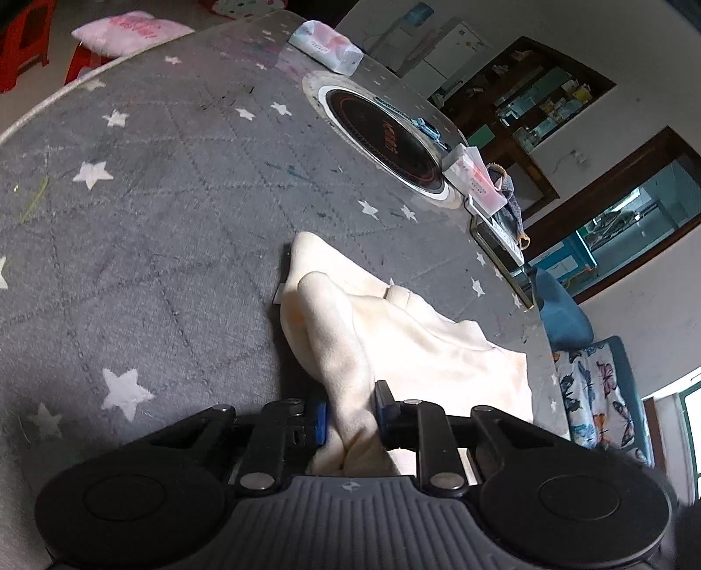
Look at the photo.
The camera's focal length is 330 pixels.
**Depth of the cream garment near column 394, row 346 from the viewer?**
~0.199 metres

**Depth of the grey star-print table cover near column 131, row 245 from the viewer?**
~0.139 metres

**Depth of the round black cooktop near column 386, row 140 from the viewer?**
~0.440 metres

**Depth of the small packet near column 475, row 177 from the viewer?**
~0.489 metres

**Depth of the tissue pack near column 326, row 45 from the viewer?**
~0.436 metres

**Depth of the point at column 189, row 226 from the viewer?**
~0.167 metres

